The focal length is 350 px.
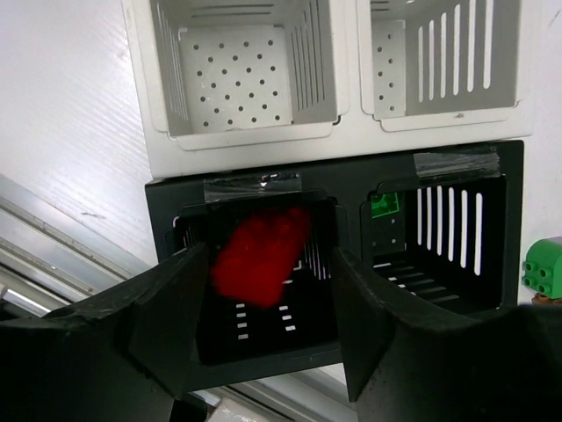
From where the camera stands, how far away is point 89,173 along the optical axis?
26.4cm

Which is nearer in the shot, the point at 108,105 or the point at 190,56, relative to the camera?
the point at 190,56

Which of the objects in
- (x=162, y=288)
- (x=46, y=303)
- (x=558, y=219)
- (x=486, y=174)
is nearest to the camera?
(x=162, y=288)

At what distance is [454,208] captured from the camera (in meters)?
0.220

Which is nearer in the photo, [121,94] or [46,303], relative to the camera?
[121,94]

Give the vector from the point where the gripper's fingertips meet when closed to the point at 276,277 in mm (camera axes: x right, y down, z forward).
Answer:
(3, 18, 38)

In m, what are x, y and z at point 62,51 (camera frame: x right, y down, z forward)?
(-0.157, -0.117, 0.244)

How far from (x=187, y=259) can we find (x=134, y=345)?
4.6 cm

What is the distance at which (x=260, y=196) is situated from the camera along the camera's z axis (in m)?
0.157

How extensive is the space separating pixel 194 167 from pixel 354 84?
0.079 metres

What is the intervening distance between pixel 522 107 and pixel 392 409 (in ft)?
0.538

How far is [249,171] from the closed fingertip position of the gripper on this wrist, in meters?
0.037

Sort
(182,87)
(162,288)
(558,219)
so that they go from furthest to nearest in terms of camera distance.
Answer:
(558,219), (182,87), (162,288)

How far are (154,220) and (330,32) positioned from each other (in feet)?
0.367

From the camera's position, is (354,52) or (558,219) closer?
(354,52)

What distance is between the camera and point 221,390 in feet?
1.077

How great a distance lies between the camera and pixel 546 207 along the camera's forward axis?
33.5 cm

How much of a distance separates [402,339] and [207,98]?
22.2cm

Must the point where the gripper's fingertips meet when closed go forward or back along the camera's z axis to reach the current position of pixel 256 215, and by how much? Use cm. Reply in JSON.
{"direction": "forward", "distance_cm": 5.4}

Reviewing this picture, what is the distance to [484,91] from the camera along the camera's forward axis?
0.610 feet

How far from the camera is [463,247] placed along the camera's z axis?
216 millimetres

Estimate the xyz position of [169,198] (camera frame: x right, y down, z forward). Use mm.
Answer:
(-49, -7, 151)

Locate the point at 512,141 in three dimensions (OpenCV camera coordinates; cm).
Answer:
(11.7, -3.7, 17.3)

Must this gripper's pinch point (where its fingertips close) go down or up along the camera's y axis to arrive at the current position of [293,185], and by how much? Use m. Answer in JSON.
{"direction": "up", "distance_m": 0.030}

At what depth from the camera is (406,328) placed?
0.200 ft

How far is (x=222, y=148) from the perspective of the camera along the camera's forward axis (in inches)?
5.91

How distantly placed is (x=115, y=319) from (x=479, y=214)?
0.648ft
